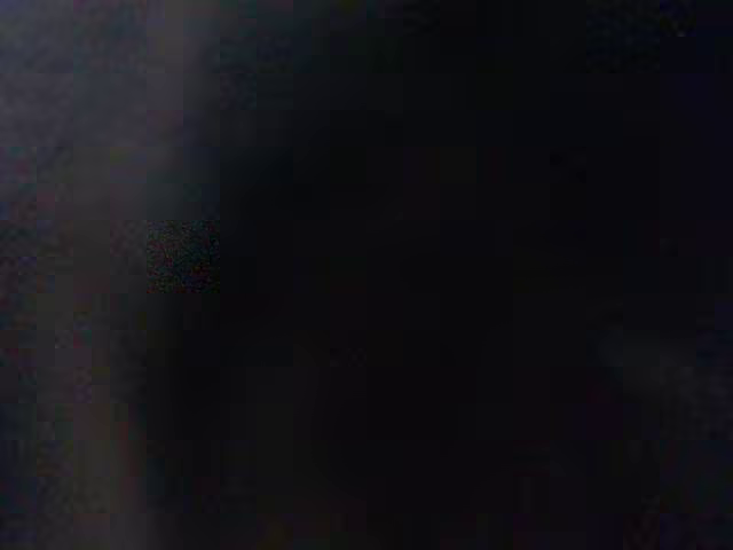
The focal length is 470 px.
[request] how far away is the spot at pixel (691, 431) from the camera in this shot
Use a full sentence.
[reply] Along the camera's viewing axis, the spot at pixel (691, 431) is 79 mm out.
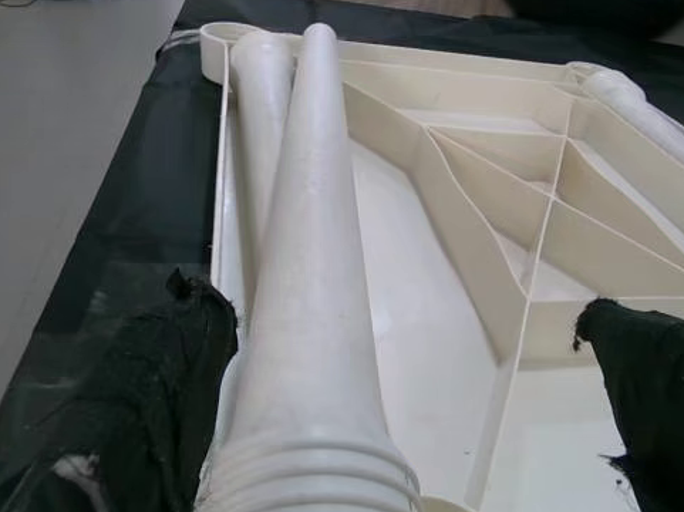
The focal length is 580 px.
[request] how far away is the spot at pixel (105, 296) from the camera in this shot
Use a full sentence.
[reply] Along the camera's viewing axis, the spot at pixel (105, 296) is 253 mm out.
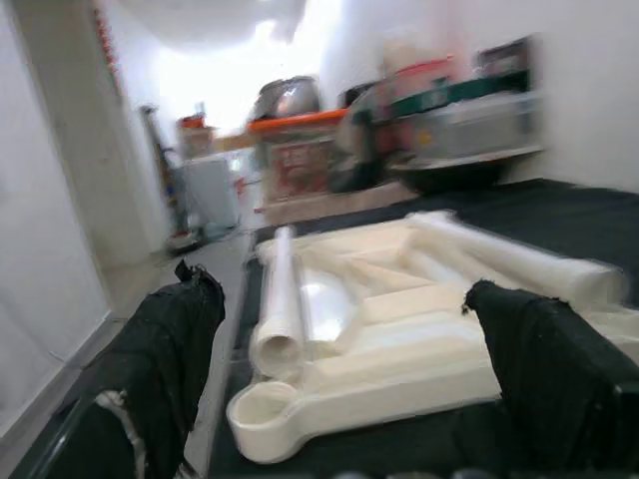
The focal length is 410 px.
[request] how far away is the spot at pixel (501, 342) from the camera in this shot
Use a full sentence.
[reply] Along the camera's viewing axis, the spot at pixel (501, 342) is 90 mm out.
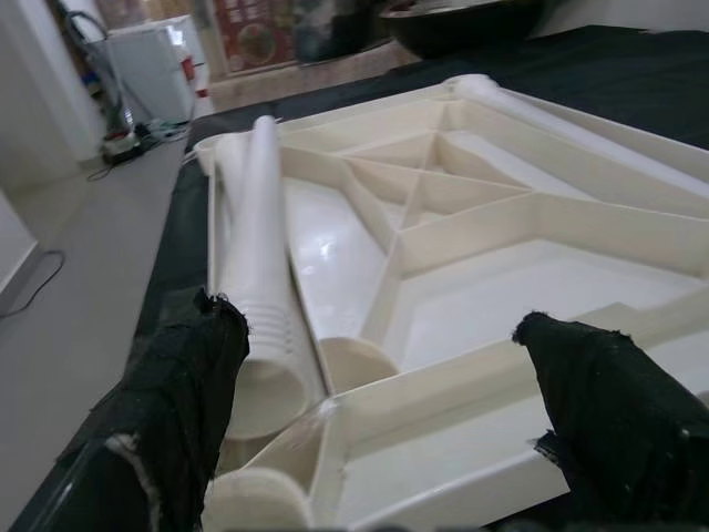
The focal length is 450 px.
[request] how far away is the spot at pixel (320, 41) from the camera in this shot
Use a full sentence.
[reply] Along the camera's viewing axis, the spot at pixel (320, 41) is 1081 mm out.
